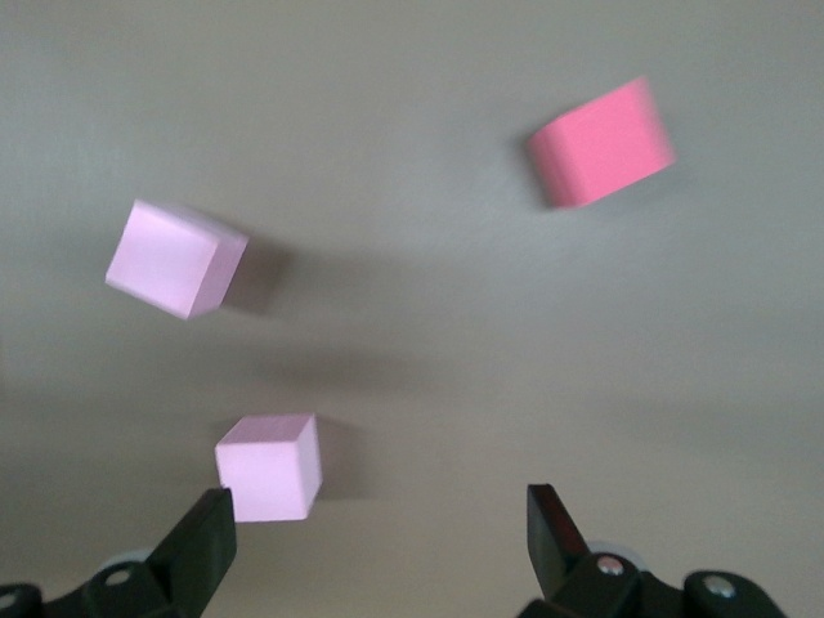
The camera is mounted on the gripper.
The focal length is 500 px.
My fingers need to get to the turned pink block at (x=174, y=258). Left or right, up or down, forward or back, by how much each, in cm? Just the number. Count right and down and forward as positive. [-16, -8, +20]
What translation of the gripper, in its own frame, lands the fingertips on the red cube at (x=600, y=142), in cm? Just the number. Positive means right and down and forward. [+13, -15, +18]
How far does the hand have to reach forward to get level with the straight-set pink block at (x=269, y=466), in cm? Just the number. 19
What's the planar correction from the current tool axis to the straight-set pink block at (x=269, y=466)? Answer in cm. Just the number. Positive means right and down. [-9, +8]
